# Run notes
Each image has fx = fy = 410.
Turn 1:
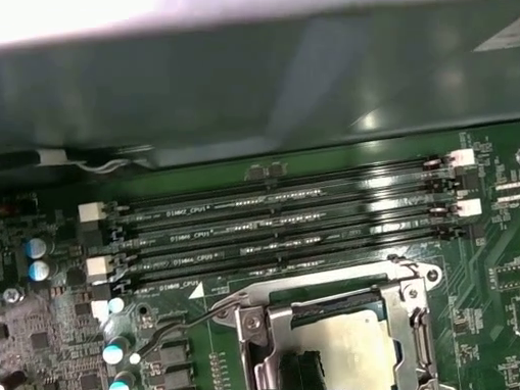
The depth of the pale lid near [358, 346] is 167 millimetres.
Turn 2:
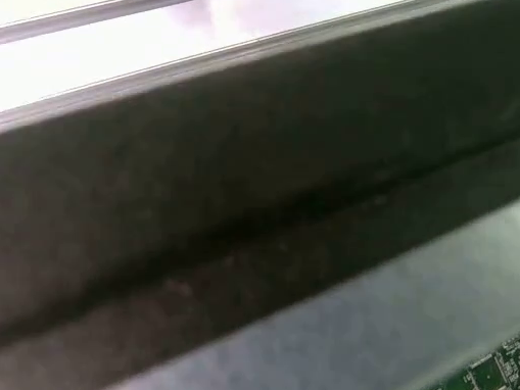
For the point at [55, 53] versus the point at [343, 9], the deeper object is the point at [343, 9].
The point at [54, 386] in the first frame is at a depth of 166 millimetres.
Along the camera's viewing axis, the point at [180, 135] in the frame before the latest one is 126 millimetres out.
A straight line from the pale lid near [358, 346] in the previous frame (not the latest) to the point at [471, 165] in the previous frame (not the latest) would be 89 millimetres long.
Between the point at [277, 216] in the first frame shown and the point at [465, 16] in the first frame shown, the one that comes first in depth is the point at [465, 16] in the first frame shown.
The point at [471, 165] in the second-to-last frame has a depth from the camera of 164 millimetres.
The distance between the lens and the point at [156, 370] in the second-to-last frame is 169 millimetres.
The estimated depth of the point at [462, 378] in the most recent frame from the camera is 174 millimetres.
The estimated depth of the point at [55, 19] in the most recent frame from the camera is 199 millimetres.
